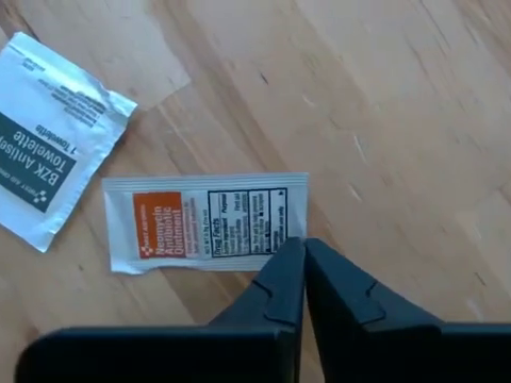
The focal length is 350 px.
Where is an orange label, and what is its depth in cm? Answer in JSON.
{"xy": [158, 206], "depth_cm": 10.8}
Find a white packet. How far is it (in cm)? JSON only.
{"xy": [35, 131], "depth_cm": 11.0}
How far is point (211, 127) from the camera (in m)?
0.110
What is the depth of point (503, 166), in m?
0.107
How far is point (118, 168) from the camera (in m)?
0.110
